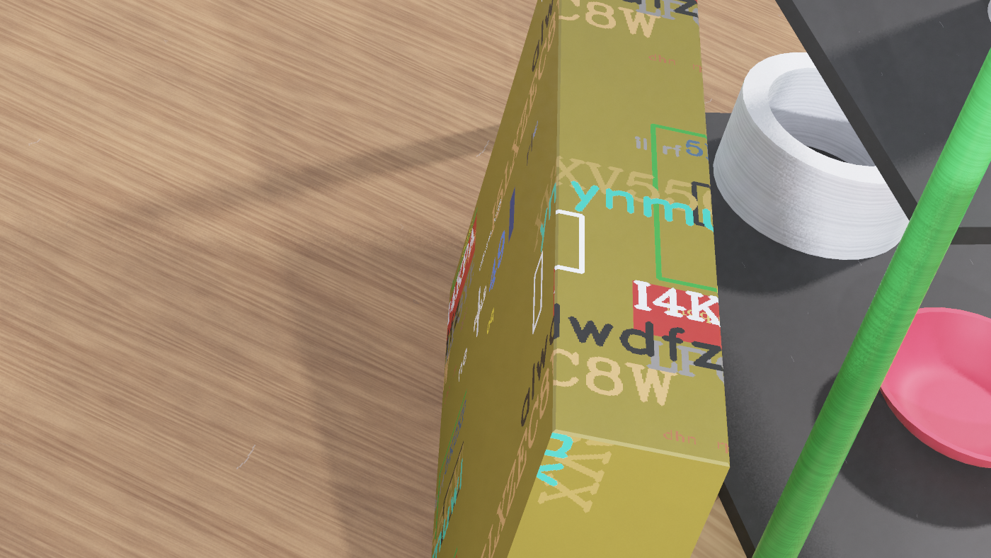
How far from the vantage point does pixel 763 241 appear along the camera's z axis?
106.2 centimetres

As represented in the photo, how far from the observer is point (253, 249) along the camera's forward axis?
0.98 m

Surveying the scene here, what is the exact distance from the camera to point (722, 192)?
3.547 ft

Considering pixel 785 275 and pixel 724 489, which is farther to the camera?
pixel 785 275

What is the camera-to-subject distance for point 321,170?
1.04m

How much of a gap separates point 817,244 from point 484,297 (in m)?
0.25

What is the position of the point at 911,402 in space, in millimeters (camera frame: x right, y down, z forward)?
(186, 55, 992)

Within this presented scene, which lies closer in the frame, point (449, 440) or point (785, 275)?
point (449, 440)

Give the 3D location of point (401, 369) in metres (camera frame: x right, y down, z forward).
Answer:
(-0.040, 0.039, 0.950)

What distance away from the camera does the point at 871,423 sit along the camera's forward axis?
38.63 inches

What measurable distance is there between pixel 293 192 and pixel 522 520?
0.38m

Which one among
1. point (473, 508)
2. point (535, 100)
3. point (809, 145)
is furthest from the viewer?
point (809, 145)

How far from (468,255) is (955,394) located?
0.768 ft

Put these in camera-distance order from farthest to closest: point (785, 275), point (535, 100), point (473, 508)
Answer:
1. point (785, 275)
2. point (535, 100)
3. point (473, 508)

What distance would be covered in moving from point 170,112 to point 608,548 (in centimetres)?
43.6

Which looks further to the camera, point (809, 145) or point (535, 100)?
point (809, 145)

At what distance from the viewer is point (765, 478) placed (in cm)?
93.8

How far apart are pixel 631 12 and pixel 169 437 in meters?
0.25

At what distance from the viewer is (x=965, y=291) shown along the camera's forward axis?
1070 millimetres

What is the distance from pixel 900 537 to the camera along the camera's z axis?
0.93 m

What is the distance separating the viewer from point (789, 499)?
2.827 feet

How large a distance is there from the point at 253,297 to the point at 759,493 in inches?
9.18

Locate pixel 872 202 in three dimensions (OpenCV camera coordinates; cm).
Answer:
(17.7, -3.6, 104.4)
